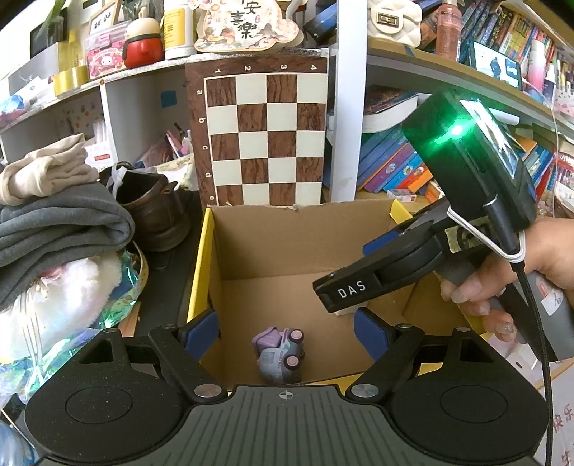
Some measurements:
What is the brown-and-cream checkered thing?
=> A chessboard
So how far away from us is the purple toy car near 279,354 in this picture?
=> Roughly 9.3 in
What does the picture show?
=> A hand holds a black handheld device over an open cardboard box with a small purple toy in it, in a cluttered room with shelves of books, a chessboard and folded cloths, and black gripper fingers in front.
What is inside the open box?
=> A small purple toy with dark wheels is in the open box.
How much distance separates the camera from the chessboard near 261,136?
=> Roughly 10.5 in
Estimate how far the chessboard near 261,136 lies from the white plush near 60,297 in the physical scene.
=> Roughly 10.5 in
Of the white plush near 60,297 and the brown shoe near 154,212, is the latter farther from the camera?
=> Yep
